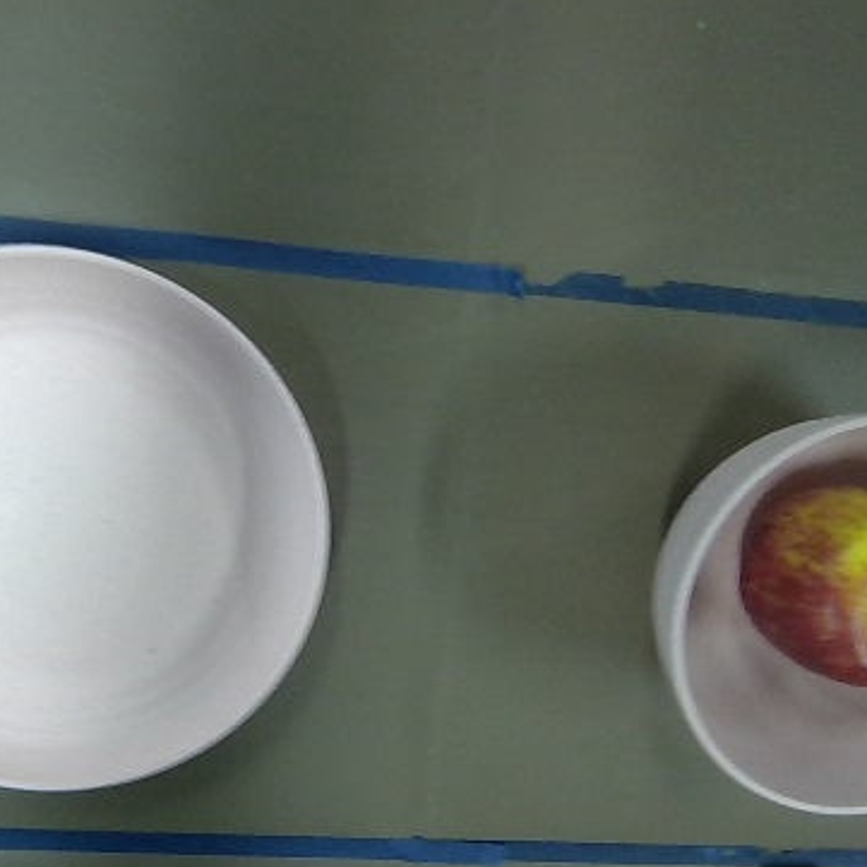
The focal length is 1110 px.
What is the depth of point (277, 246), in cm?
40.6
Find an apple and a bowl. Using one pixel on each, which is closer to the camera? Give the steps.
Apple: at (853, 580), depth: about 39.2 cm
Bowl: at (822, 745), depth: about 44.3 cm
Comparison: 39.2 < 44.3
Closer to the camera: apple
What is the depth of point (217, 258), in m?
0.405
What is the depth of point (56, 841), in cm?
45.5
